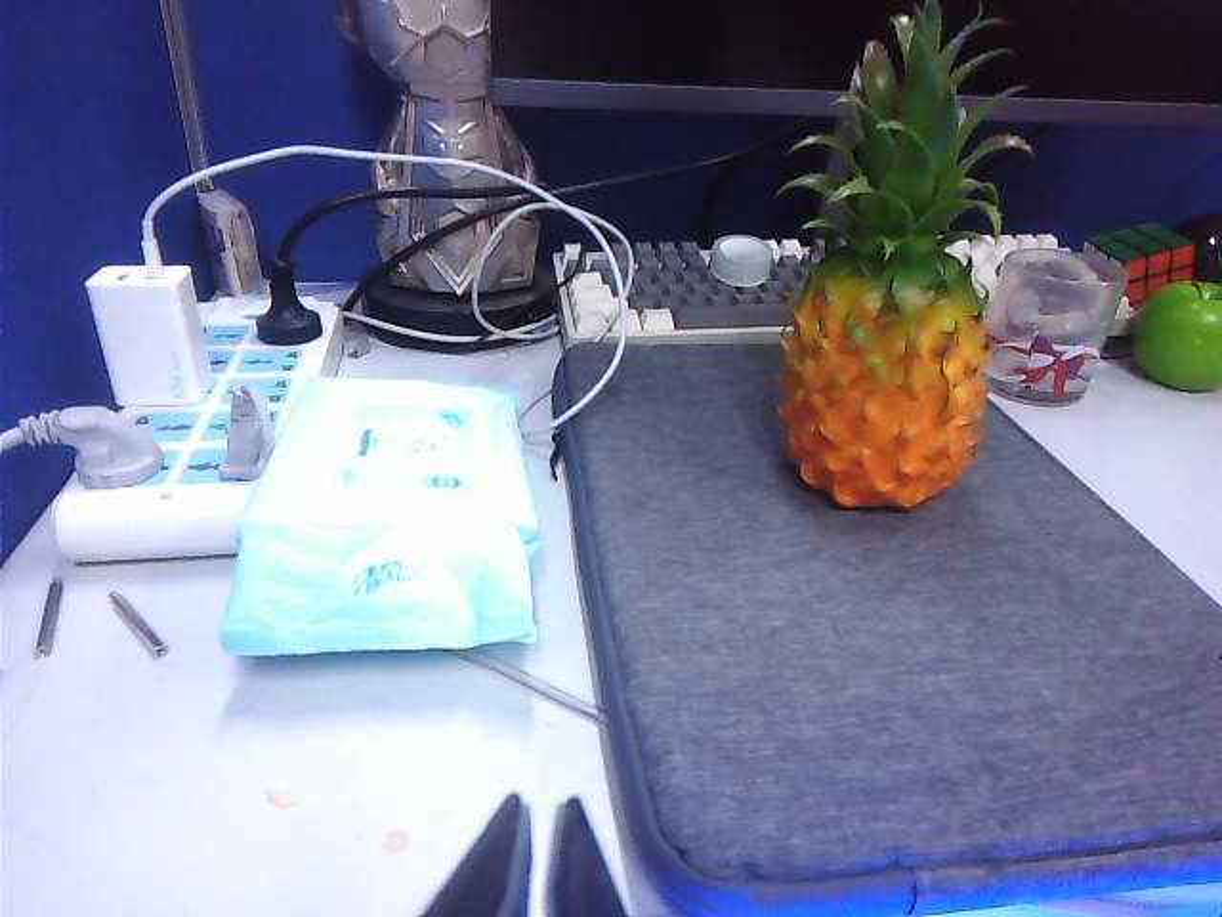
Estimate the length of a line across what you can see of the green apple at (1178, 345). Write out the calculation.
Physical span ≈ 7.6 cm
Edges: (1178, 281), (1178, 386)
Apparent span = 386 - 281 = 105 px
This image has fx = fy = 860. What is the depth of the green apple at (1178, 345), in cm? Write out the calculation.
Distance from the camera = focal length × physical span / apparent span = 860 × 7.6 / 105 = 62.2 cm
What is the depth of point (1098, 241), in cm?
71.2
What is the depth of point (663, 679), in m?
0.32
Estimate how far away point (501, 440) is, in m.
0.43
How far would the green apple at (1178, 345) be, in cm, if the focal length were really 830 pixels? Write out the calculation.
Distance from the camera = focal length × physical span / apparent span = 830 × 7.6 / 105 = 60.1 cm
